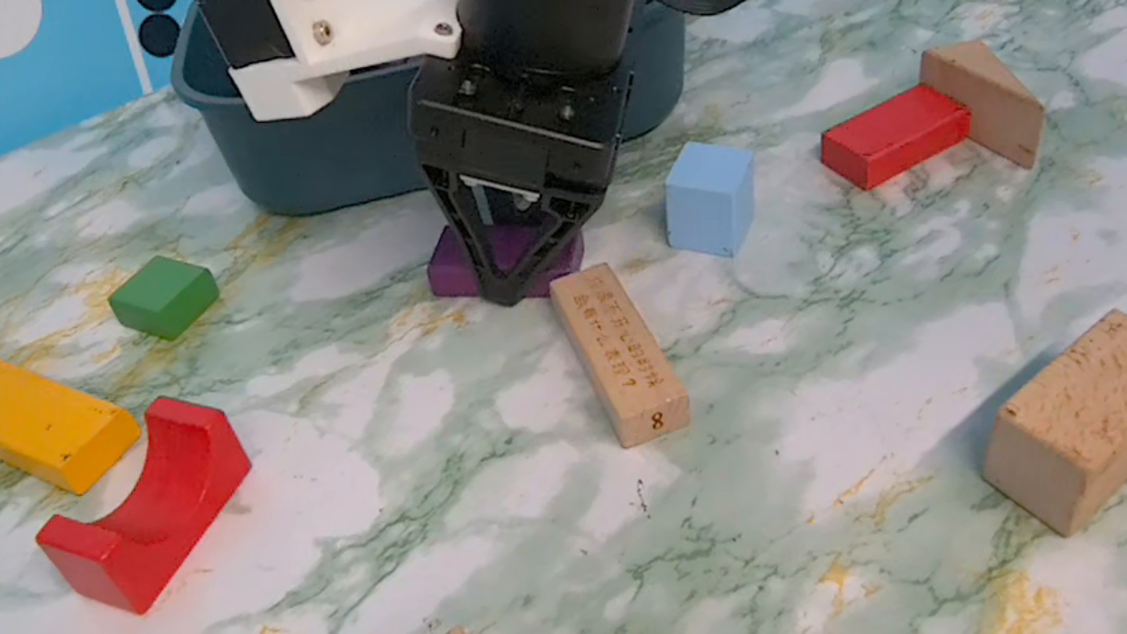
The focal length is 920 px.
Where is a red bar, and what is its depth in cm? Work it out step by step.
Position in the image: (917, 127)
Edge pixels: (831, 169), (960, 104)
Apparent span = √((960 − 831)² + (169 − 104)²) = 144 px
Physical span ≈ 6.4 cm
Depth = focal length × physical span / apparent span = 920 × 6.4 / 144 = 40.9 cm
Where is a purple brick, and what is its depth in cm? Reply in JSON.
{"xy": [452, 280], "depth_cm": 37.5}
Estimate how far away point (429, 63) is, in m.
0.289
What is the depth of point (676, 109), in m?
0.463
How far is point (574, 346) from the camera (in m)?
0.343
